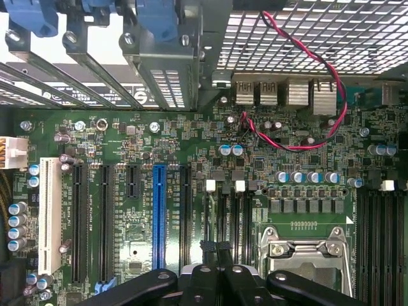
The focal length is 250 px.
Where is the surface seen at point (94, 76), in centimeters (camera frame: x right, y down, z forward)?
(-5.3, -3.9, 12.1)

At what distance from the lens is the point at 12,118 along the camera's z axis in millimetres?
195

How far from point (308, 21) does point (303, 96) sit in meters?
0.079

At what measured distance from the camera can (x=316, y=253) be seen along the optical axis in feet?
0.650

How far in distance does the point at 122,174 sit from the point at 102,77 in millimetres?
95

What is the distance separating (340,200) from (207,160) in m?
0.111

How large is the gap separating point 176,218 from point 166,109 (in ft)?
0.285

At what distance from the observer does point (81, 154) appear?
198 mm

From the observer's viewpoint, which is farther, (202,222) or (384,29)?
(202,222)

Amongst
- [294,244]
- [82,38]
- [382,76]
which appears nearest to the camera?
[82,38]

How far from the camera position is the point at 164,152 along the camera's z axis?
0.201 metres

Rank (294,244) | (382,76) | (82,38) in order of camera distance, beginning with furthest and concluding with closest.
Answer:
(294,244) → (382,76) → (82,38)

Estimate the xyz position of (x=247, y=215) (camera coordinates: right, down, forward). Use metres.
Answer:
(0.035, 0.048, 0.201)

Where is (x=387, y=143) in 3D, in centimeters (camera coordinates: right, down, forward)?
(15.5, -1.1, 20.9)

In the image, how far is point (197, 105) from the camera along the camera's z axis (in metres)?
0.194

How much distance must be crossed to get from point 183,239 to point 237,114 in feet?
0.355

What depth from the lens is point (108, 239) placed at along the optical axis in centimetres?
19.8

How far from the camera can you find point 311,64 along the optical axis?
0.152 m

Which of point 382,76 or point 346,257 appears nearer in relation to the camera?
point 382,76

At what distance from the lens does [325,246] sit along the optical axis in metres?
0.201

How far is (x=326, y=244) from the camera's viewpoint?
0.200 meters

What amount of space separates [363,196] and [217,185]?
121mm

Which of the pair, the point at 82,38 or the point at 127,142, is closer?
the point at 82,38
